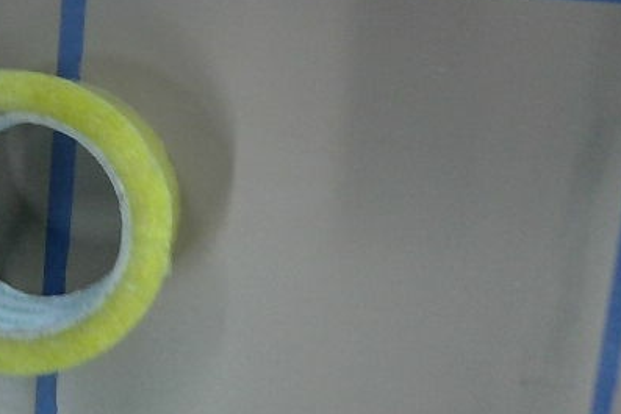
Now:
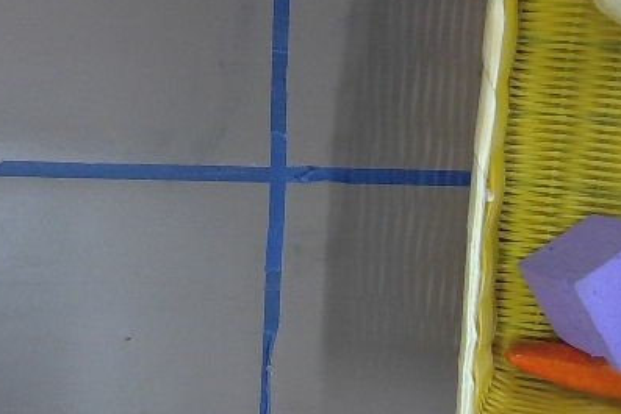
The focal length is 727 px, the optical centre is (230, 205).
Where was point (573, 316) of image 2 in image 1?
out of view
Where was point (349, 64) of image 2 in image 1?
out of view
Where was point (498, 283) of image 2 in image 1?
out of view
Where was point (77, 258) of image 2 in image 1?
out of view
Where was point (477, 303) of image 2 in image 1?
out of view
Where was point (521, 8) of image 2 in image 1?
out of view
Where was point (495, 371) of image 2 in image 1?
out of view
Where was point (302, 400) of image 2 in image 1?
out of view
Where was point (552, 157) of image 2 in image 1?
out of view
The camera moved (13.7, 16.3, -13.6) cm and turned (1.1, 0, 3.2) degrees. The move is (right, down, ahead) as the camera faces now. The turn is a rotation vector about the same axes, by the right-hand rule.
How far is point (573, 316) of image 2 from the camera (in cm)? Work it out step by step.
In image 1: out of view, so can't triangulate
Estimated depth ≈ 41.1 cm
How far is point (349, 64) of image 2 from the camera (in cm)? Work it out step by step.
In image 1: out of view, so can't triangulate
Estimated depth ≈ 44.8 cm
